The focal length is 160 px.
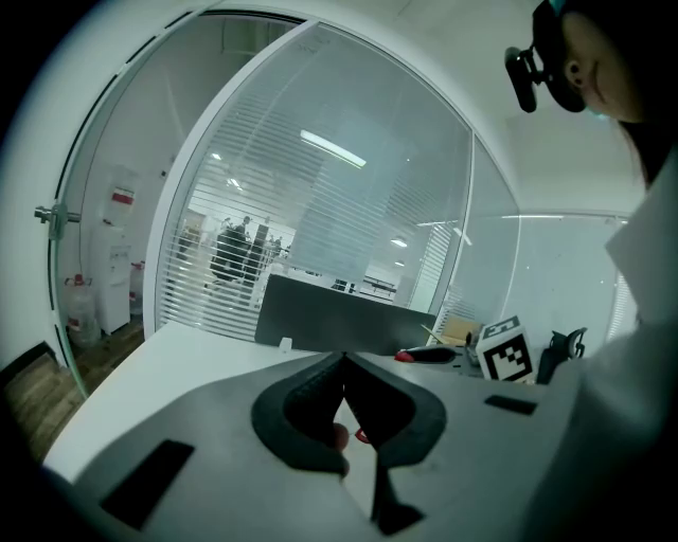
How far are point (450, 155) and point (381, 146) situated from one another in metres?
0.52

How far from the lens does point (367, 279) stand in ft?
2.15

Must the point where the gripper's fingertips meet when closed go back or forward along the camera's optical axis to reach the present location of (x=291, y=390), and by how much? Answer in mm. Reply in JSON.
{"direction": "back", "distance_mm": 55}

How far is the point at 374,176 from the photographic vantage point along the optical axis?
22.95 inches

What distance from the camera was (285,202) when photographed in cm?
49.6

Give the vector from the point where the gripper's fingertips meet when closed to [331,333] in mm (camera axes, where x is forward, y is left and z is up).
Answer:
(439, 45, -172)

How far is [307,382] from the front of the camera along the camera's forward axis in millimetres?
64

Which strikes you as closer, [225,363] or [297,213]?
[225,363]

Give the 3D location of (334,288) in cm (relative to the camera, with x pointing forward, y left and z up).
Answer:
(61.1, 2.7, -6.6)

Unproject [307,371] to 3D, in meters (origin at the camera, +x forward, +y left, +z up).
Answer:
(0.074, 0.017, -0.052)

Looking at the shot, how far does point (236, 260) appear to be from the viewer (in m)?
0.46

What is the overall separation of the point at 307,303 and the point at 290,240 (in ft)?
0.72

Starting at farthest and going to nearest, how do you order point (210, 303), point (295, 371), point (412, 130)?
point (412, 130) → point (210, 303) → point (295, 371)

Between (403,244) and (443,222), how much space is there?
0.31m

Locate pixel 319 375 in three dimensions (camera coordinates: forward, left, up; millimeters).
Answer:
(74, 11, -54)

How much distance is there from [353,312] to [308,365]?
0.50m

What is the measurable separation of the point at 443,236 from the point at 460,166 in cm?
50.2

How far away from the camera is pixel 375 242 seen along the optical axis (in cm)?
64.1

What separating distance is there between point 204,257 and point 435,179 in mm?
1064

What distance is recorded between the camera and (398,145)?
0.59 metres

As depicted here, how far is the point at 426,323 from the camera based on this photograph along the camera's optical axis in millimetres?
733

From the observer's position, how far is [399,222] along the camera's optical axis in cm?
66.4

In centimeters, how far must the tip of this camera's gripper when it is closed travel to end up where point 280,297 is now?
40.7

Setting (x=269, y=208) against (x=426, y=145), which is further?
(x=426, y=145)

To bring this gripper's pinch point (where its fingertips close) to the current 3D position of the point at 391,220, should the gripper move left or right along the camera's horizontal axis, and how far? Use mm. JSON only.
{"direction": "right", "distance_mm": 206}

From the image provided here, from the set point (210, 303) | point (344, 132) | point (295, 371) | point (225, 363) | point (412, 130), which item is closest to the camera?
point (295, 371)

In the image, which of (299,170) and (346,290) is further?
(346,290)
